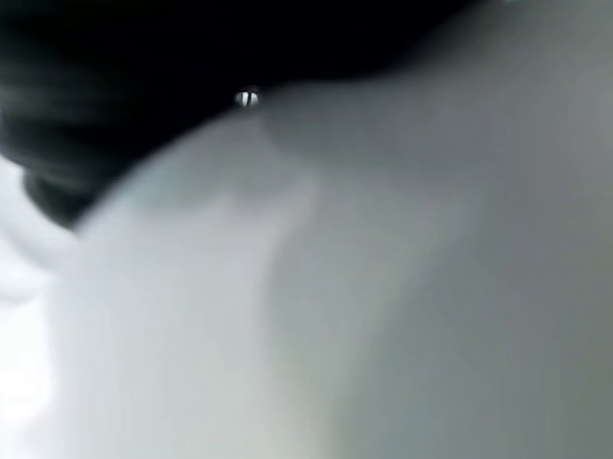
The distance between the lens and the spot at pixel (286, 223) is 0.125 meters.
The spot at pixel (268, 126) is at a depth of 0.121 meters.
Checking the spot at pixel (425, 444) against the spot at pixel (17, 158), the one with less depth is the spot at pixel (425, 444).
